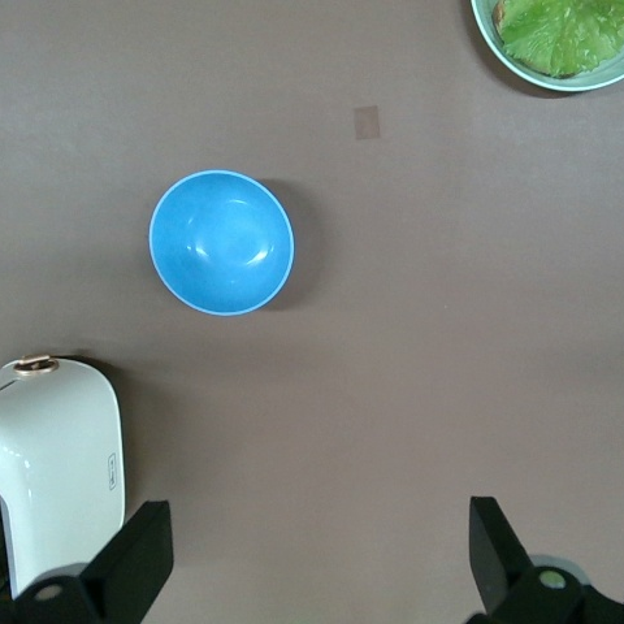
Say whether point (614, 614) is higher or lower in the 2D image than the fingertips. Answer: lower
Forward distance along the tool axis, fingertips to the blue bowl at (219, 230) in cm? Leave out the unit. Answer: 36.1
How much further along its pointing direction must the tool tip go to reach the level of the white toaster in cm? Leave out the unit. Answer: 25.6
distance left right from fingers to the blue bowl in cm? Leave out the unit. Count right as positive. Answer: -12.9
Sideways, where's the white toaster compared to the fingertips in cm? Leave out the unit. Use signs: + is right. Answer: -26.8
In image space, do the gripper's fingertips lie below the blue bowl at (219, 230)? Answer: yes
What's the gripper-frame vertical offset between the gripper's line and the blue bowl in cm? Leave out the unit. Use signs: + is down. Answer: -12.0
